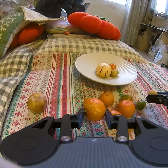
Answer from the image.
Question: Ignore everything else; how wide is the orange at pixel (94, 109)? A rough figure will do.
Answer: ~3 cm

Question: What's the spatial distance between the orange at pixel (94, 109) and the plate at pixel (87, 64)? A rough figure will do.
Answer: ~24 cm

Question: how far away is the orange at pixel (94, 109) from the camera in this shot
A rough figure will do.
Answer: ~13 cm

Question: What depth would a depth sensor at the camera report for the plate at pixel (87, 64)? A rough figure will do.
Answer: ~34 cm

